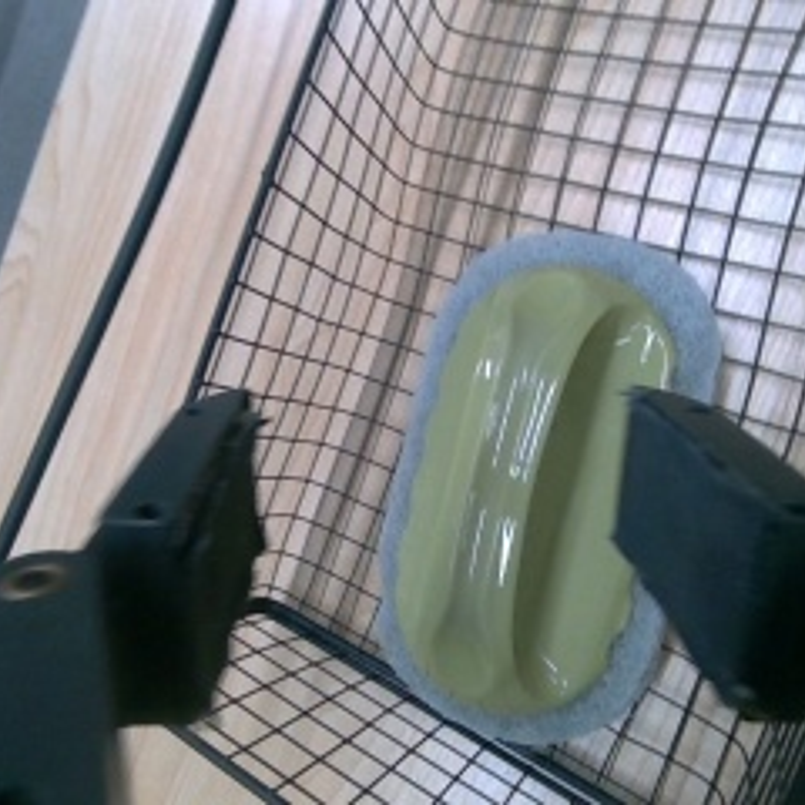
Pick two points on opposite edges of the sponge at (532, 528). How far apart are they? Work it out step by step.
Actual size ≈ 13.6 cm
Endpoints: (489, 737), (594, 234)
Apparent size = sqrt((594 - 489)^2 + (737 - 234)^2) = 514 px
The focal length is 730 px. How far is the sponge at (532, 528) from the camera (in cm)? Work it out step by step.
Distance from the camera = focal length * actual size / apparent size = 730 * 13.6 / 514 = 19.3 cm
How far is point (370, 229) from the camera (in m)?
0.253
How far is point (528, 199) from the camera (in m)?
0.228
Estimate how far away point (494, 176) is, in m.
0.234
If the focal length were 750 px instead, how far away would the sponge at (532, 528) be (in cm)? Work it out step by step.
Distance from the camera = focal length * actual size / apparent size = 750 * 13.6 / 514 = 19.8 cm
